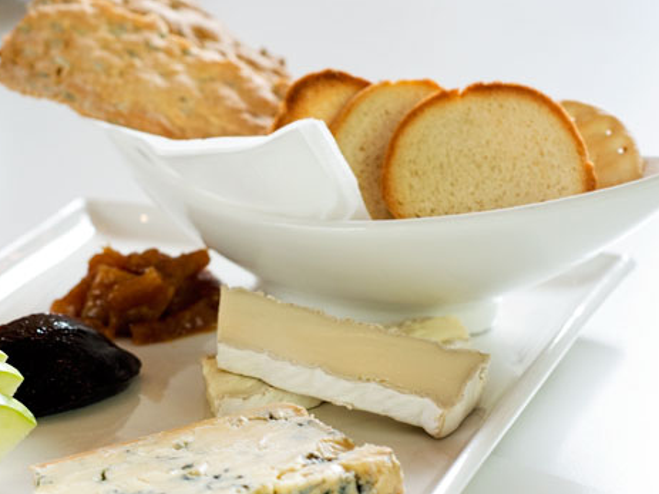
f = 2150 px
Query: depth check: the seeded flatbread cracker at column 141, row 60 vs the blue cheese wedge at column 214, row 484, which is farther
Result: seeded flatbread cracker
Query: Taking depth into account, what's the distance between the white napkin at column 251, row 171 and the blue cheese wedge at column 214, row 484? [millimeters] Leave out the unit.
Result: 124
